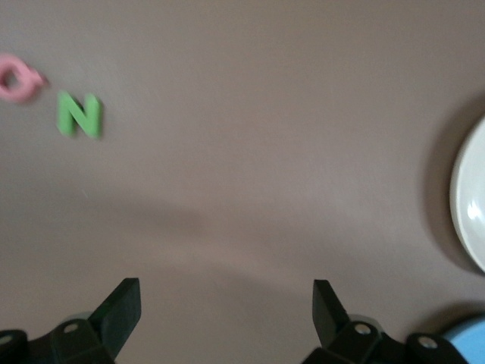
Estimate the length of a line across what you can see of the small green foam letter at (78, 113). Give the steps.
True size ≈ 3.3 cm
Opposite edges: (57, 113), (100, 115)
Size in pixels = sqrt((100 - 57)^2 + (115 - 113)^2) = 43 px
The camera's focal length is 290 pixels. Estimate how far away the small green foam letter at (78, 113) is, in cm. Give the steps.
Distance from the camera = focal length * true size / size in pixels = 290 * 3.3 / 43 = 22.3 cm
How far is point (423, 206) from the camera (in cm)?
28.9
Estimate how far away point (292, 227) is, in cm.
27.4
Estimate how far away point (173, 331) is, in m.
0.268
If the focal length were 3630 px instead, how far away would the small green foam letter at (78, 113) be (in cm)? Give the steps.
Distance from the camera = focal length * true size / size in pixels = 3630 * 3.3 / 43 = 278.6 cm
